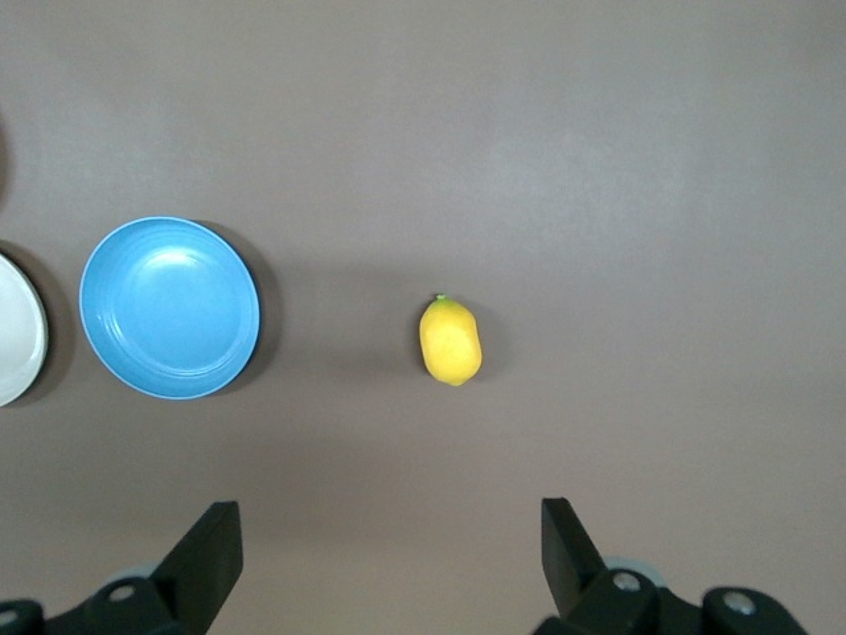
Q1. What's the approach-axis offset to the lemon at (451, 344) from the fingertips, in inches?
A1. about 13.0 inches

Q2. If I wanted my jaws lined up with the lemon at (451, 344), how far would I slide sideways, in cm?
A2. 3.8 centimeters to the right

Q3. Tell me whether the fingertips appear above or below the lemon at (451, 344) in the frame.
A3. below

